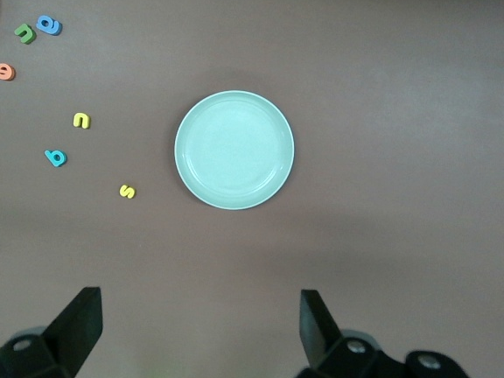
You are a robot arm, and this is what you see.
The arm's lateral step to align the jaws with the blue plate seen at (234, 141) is 30 mm to the right.
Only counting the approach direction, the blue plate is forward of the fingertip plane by 425 mm.
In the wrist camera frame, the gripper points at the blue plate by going up.
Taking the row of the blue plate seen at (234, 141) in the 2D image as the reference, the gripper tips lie below it.
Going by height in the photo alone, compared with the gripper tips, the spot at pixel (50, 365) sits lower.
